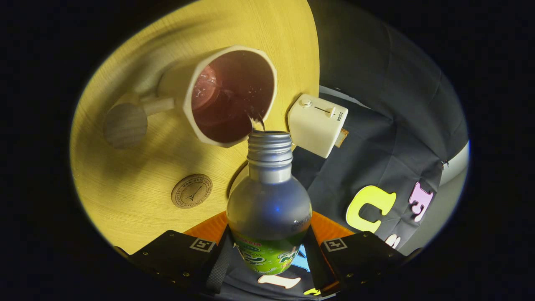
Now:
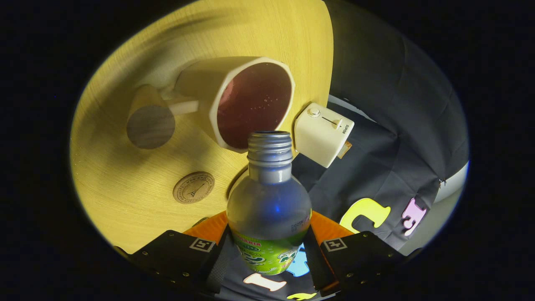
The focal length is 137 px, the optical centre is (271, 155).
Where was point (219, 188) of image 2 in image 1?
[217, 189]
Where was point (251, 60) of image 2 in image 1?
[223, 49]
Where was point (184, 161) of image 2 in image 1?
[179, 165]
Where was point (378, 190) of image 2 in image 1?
[381, 176]
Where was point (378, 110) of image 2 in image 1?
[371, 96]
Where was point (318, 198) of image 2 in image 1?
[321, 190]
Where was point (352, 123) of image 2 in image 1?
[345, 110]
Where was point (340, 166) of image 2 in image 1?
[339, 154]
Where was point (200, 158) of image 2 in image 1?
[194, 160]
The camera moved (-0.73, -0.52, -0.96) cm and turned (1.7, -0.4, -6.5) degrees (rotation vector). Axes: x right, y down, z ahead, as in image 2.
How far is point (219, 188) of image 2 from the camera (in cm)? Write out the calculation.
Same point in image 1: (217, 189)
Lens distortion: too large to triangulate
Depth by eye ≈ 32.9 cm
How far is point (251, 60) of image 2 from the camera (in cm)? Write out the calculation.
Same point in image 1: (223, 49)
Lens distortion: too large to triangulate
Depth by eye ≈ 7.6 cm
